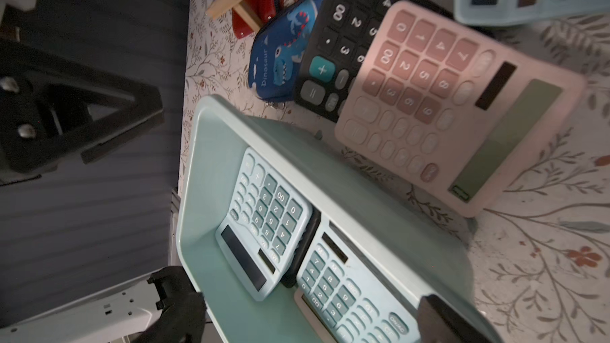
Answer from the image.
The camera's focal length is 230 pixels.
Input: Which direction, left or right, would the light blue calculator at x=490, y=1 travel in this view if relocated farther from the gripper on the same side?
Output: right
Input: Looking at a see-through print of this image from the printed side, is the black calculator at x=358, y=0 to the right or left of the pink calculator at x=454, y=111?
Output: left
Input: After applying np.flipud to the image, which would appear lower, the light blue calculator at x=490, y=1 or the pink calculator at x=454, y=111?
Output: the light blue calculator
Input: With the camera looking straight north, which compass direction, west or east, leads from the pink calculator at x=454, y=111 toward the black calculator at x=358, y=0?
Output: west
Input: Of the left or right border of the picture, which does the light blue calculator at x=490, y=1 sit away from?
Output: left
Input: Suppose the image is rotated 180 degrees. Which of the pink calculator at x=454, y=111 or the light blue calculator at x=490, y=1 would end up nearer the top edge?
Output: the pink calculator
